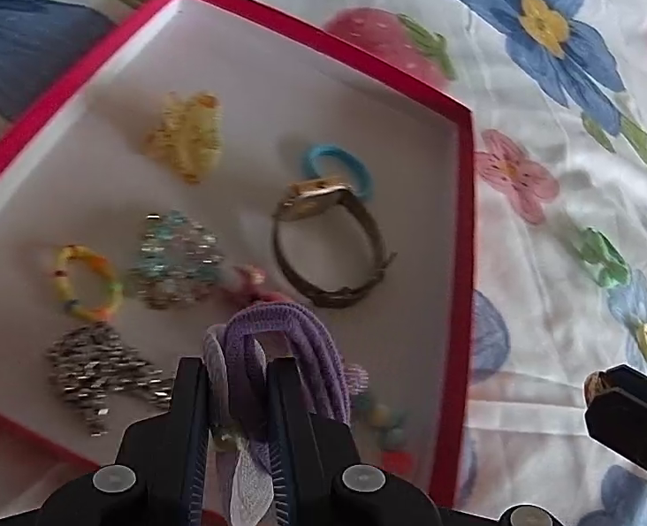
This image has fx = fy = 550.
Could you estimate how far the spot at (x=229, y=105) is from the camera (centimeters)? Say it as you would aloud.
Thirty-one centimetres.
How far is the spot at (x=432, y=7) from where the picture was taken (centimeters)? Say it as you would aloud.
Forty-eight centimetres.
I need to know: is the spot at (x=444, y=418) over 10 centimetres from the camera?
Yes.
